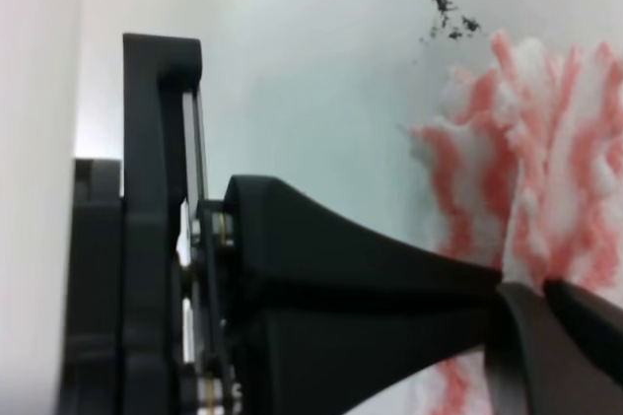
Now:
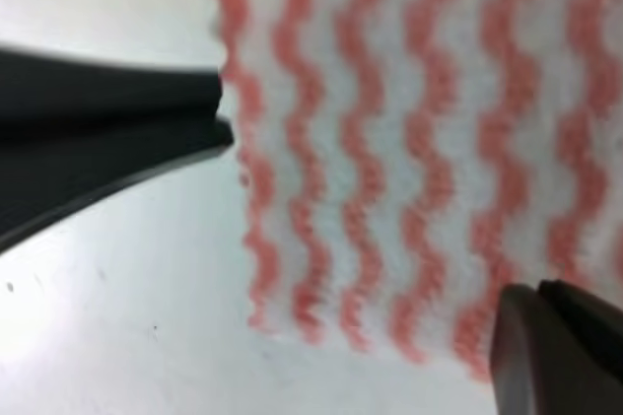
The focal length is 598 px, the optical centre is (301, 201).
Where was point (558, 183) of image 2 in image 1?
out of view
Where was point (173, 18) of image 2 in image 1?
[332, 190]
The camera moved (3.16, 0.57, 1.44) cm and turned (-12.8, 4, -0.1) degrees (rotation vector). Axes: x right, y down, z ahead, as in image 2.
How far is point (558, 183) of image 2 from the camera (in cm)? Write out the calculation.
Match in image 1: out of view, so can't triangulate
Depth by eye ≈ 12.9 cm
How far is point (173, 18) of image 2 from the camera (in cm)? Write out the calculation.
Match in image 1: (332, 190)
Lens distortion: small
With the camera's turn undone = (332, 190) rotated by (12.8, -4, 0.1) degrees = (290, 54)
Disparity in x = 290 - 173 = 117 px
Pixels from centre = 290 - 301 = -11 px
Depth = (focal length * move right - pixels from centre * move ahead) / disparity = (598 * 3.16 - (-11) * 1.44) / 117 = (1889.68 - (-15.84)) / 117 = 1905.52 / 117 = 16.3 cm
